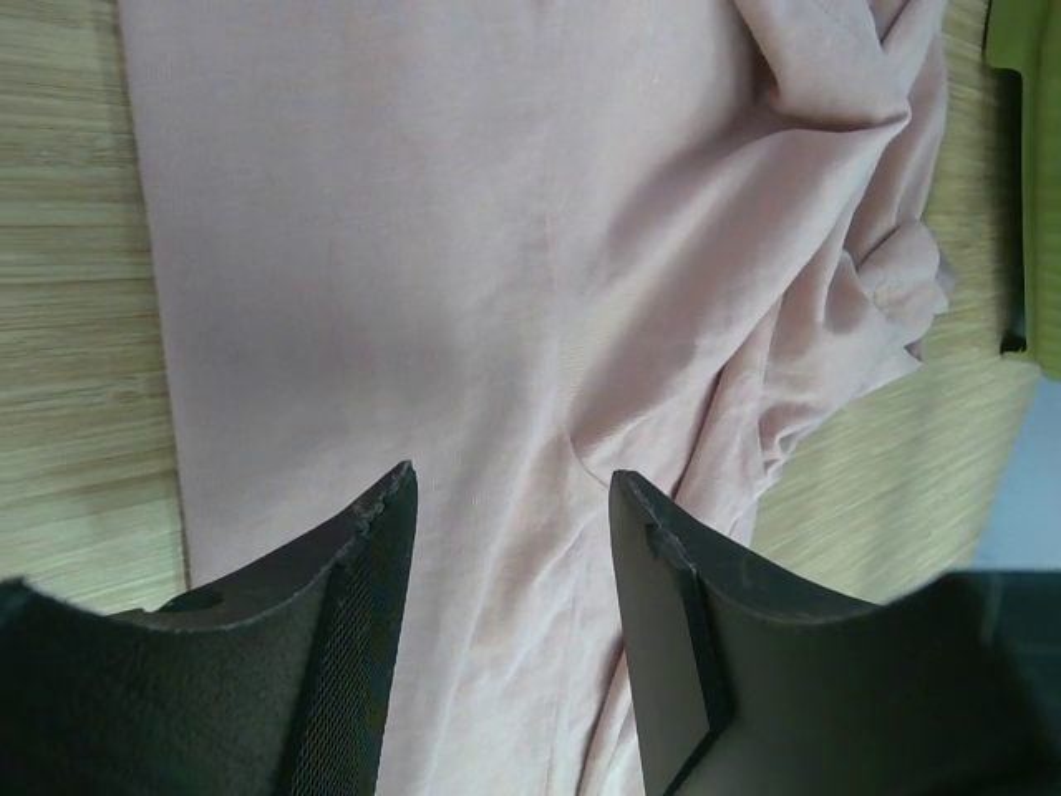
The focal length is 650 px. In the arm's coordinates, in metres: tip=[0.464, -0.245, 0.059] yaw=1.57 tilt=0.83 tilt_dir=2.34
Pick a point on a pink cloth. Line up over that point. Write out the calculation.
Pink cloth: pixel (521, 247)
Going straight down, the gripper lands at: (431, 431)
Offset right in the image ≈ 0.025 m
Offset up in the image ≈ 0.048 m
Image right, in the arm's axes = (cos(yaw), sin(yaw)) = (cos(1.57), sin(1.57)) = (0.001, 1.000)
Image up, in the arm's axes = (-sin(yaw), cos(yaw)) = (-1.000, 0.001)
Move = offset right · image right + offset up · image up = 0.025 · (0.001, 1.000) + 0.048 · (-1.000, 0.001) = (-0.048, 0.025) m
New position = tip + move = (0.464, -0.245) + (-0.048, 0.025) = (0.416, -0.220) m
Length of the move = √((-0.048)² + 0.025²) = 0.054 m
Lined up before moving (within 0.02 m)? 0.054 ≥ 0.02, so no
